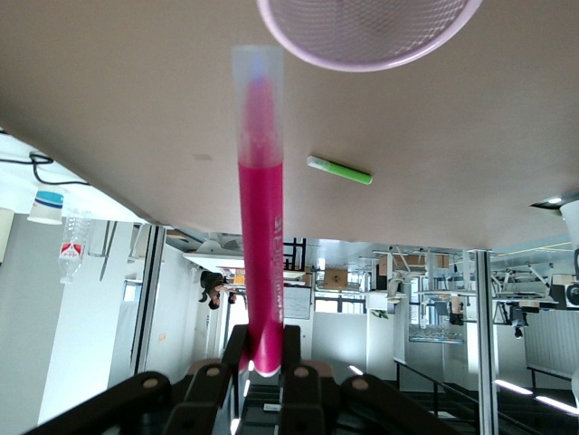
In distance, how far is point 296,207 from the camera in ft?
2.793

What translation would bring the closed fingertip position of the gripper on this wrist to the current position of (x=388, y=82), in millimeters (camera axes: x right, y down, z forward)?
(107, -196, 182)

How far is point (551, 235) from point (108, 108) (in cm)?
109.2

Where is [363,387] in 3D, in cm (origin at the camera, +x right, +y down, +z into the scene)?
(2.2, 5.2, 10.7)

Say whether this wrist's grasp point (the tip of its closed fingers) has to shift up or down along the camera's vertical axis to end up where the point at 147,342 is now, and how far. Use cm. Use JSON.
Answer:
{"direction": "down", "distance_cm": 32.4}

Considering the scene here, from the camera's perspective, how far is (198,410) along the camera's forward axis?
9.3 cm

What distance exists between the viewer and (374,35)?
178 mm

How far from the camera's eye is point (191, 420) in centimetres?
8.9

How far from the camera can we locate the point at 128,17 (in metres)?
0.285

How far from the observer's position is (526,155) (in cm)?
48.6

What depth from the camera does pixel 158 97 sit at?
401 millimetres

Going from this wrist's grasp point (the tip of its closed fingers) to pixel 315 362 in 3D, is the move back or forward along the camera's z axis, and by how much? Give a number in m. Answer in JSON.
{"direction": "back", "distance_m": 0.034}

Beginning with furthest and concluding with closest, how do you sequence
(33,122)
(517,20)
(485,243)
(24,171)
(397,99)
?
(485,243) > (24,171) > (33,122) > (397,99) > (517,20)

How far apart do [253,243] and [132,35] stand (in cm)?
27.9

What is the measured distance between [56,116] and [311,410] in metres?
0.523

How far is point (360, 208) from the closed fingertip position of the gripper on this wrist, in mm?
686

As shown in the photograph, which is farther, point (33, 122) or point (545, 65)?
point (33, 122)

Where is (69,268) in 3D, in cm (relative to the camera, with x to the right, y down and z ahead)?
(-66.7, 14.9, 104.0)

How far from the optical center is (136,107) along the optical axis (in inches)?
16.82

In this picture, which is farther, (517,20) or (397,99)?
(397,99)

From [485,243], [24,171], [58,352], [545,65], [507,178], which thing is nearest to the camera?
[545,65]

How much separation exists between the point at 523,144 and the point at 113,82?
504 mm

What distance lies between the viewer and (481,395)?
1173 mm

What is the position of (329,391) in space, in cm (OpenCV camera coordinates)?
(1.3, 5.7, 11.5)

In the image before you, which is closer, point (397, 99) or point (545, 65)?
point (545, 65)

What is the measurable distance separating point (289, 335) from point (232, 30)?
25.8 cm

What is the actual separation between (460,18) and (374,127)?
0.293m
